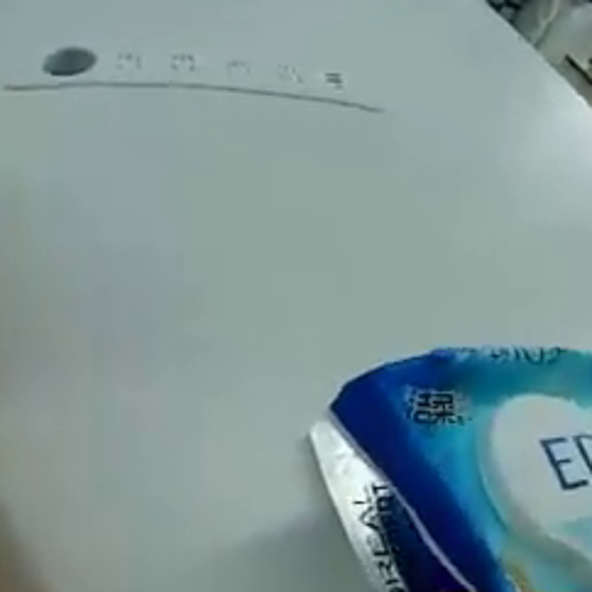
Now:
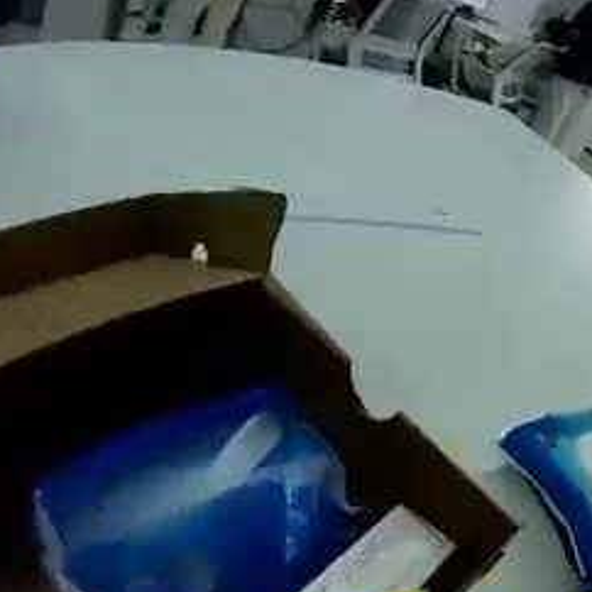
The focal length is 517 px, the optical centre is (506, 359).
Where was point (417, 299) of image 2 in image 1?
[250, 192]
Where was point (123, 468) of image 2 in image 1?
out of view
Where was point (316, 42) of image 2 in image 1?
out of view
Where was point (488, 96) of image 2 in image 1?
out of view
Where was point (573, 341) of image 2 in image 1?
[481, 266]
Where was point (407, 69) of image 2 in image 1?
out of view
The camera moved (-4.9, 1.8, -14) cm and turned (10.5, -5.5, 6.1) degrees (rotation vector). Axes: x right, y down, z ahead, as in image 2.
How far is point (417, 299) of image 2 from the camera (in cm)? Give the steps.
In image 1: (250, 192)
Lens distortion: too large to triangulate
Depth by eye ≈ 40.8 cm
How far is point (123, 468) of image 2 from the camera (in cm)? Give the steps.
In image 1: out of view, so can't triangulate
Depth by eye ≈ 15.2 cm
